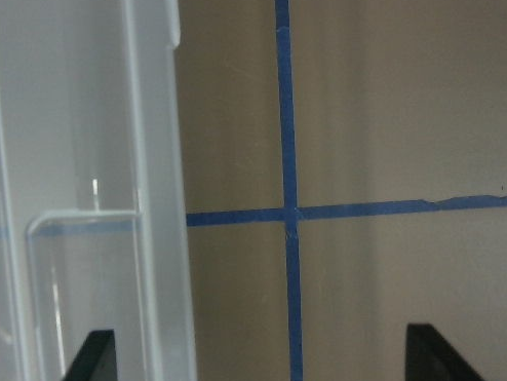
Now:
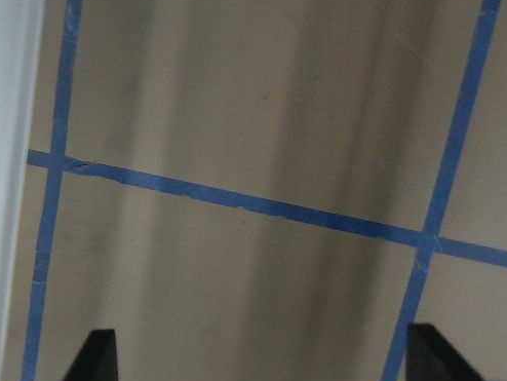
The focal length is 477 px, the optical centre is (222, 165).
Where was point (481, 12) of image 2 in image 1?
[276, 29]
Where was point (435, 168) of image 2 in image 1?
[279, 155]
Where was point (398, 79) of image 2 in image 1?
[230, 94]
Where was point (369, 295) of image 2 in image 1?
[259, 270]
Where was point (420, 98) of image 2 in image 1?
[251, 104]
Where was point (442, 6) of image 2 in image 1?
[246, 31]
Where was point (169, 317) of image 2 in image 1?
hidden
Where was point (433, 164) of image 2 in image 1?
[276, 152]
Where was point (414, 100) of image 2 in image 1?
[246, 107]
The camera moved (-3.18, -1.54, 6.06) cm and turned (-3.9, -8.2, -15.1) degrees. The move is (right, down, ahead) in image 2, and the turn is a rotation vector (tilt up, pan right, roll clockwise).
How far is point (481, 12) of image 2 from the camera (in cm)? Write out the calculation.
Match in image 1: (276, 29)
Lens distortion: small
Corrected for the turn = (276, 29) rotated by (3.9, 8.2, 15.1) degrees = (388, 18)
Disparity in x = 388 − 481 = -93 px
Pixels from centre = 388 − 222 = 166 px
Depth = (focal length × move right − pixels from centre × move ahead) / disparity = (477 × (-3.18) − 166 × 6.06) / (-93) = (-1516.86 − 1005.96) / (-93) = -2522.82 / (-93) = 27.1 cm
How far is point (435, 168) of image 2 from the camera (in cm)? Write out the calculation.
Match in image 1: (279, 155)
Lens distortion: small
Corrected for the turn = (279, 155) rotated by (3.9, 8.2, 15.1) degrees = (354, 147)
Disparity in x = 354 − 435 = -81 px
Pixels from centre = 354 − 222 = 132 px
Depth = (focal length × move right − pixels from centre × move ahead) / disparity = (477 × (-3.18) − 132 × 6.06) / (-81) = (-1516.86 − 799.92) / (-81) = -2316.78 / (-81) = 28.6 cm
